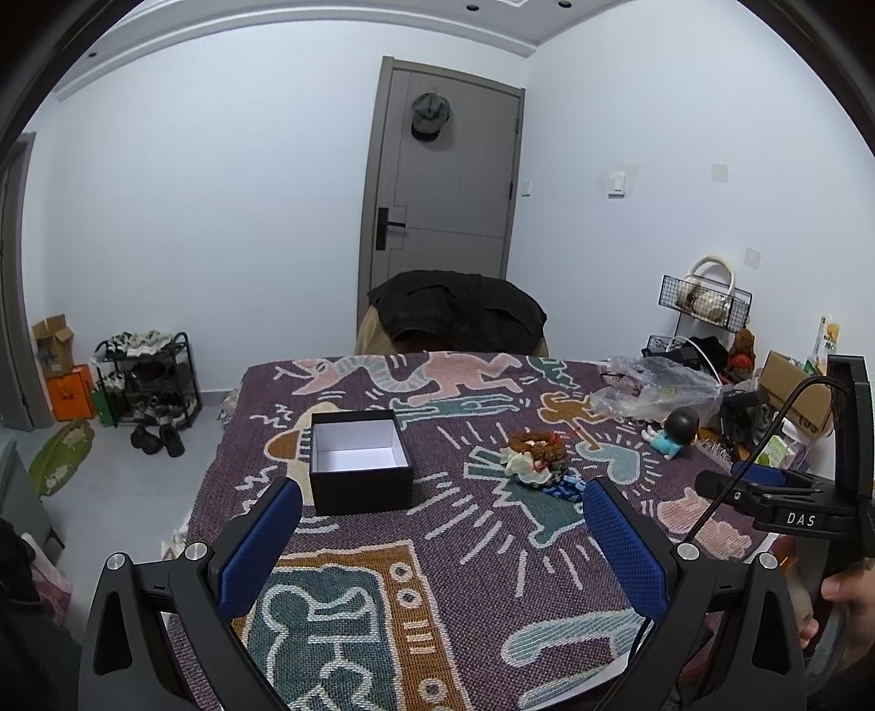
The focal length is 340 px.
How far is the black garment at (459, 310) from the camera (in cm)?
95.1
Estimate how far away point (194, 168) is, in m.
1.15
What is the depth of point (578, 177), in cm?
126.2
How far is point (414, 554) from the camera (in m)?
0.29
